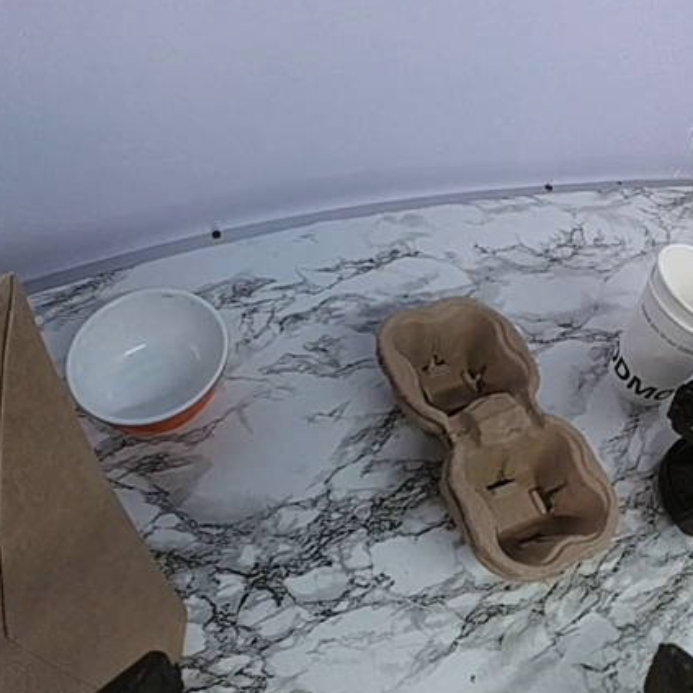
Which way should a virtual pan shift the view, right or left, so that the brown paper bag @ <22, 592> drifts toward the centre? Left.
Which side edge of the image is the brown two-cup cardboard carrier @ <525, 487> close to, left or right? Right.
